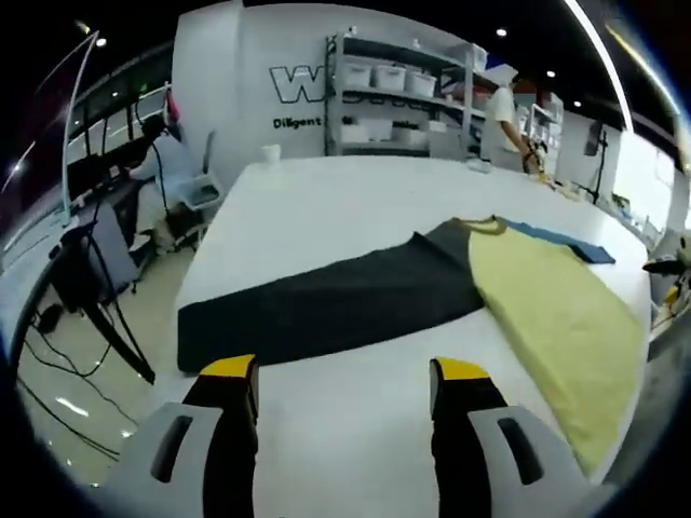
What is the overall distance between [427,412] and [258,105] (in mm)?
2695

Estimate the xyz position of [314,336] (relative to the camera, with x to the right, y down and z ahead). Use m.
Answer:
(-0.031, 0.069, 0.194)

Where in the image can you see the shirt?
[551,313]

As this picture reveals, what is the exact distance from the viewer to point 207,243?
0.324m

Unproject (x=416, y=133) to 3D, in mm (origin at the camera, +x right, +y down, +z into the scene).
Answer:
(704, -1322, 2093)

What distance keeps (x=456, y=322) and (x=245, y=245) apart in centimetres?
29.9

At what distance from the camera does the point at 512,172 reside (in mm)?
1193

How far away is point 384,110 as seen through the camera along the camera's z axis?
2331mm

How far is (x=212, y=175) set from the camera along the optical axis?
1471mm

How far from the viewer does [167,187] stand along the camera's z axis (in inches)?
48.90

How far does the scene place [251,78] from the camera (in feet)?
5.568

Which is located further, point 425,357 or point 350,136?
point 350,136

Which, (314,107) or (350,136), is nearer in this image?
(350,136)

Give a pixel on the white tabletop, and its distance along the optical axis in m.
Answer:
(324, 194), 0.508 m

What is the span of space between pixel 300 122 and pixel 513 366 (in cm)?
266.7

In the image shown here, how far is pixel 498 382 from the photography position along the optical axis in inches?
5.72

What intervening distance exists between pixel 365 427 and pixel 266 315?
13.9 centimetres

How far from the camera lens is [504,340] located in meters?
0.181

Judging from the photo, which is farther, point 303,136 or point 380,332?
point 303,136
